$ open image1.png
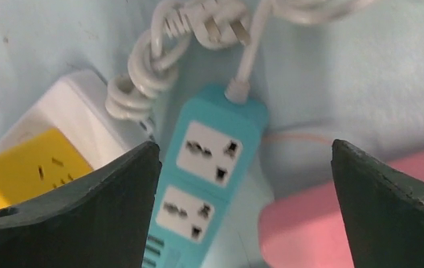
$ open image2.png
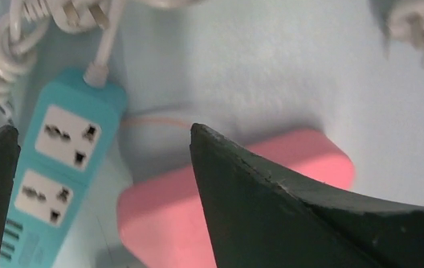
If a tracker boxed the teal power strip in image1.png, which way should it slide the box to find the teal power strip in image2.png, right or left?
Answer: Left.
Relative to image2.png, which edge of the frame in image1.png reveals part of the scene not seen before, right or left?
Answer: Left.
